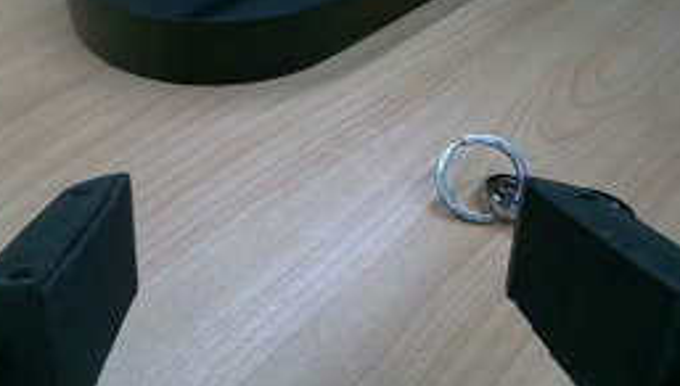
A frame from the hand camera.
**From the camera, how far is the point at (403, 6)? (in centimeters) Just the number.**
28.0

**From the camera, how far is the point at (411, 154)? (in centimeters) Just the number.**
21.8

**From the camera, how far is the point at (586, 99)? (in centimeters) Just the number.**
25.0

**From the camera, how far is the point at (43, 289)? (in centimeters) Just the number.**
6.4

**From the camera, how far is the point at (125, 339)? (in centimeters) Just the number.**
15.6

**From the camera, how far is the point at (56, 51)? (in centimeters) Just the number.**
24.7

